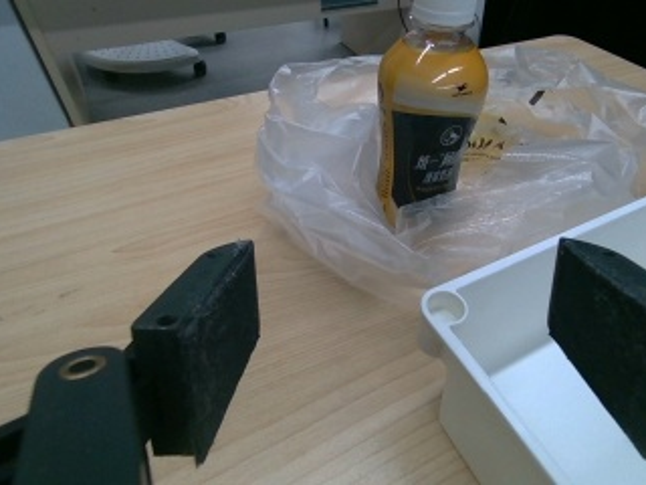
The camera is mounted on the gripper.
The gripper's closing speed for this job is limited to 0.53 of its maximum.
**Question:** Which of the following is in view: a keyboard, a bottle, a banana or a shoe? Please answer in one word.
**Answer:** Bottle

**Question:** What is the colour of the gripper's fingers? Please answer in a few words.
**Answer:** Black or very dark.

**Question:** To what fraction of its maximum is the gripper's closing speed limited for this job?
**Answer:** The gripper's closing speed is limited to 0.53 of its maximum.

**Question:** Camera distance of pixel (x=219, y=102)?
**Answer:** 461 millimeters

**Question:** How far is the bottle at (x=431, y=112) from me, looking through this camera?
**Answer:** 218 millimeters

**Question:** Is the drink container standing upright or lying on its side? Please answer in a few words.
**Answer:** Standing upright.

